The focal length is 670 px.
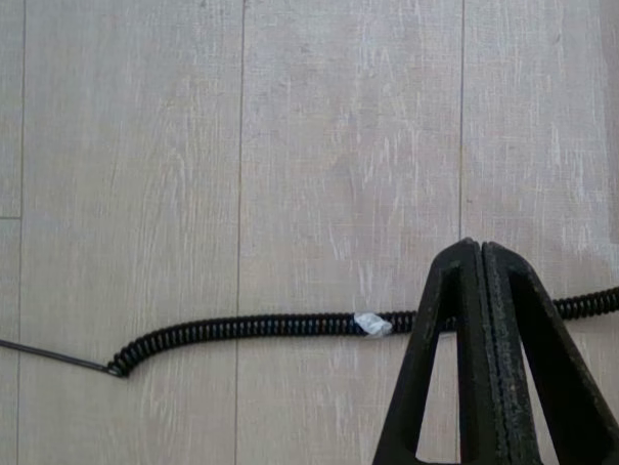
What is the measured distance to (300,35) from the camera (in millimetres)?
659

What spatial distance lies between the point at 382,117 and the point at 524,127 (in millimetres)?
135

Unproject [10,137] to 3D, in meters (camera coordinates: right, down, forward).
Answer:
(-0.274, -0.085, 0.685)

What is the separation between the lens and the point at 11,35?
2.279 feet

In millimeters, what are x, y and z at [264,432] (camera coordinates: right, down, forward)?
(-42, 188, 625)

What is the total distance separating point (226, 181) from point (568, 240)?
0.327 m

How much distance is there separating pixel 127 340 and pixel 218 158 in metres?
0.191

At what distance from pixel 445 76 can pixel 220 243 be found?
0.265 metres

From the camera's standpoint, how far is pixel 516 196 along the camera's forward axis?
0.615 meters

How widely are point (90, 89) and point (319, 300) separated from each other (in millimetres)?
292

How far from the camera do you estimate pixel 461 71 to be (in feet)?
2.082

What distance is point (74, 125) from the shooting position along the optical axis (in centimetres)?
67.8

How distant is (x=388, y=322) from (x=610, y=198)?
24.2 centimetres

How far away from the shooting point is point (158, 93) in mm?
671

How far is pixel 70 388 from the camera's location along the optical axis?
65.5cm

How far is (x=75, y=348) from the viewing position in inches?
25.90

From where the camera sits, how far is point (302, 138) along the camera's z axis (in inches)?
25.55

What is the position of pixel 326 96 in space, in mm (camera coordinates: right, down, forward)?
(18, -127, 650)
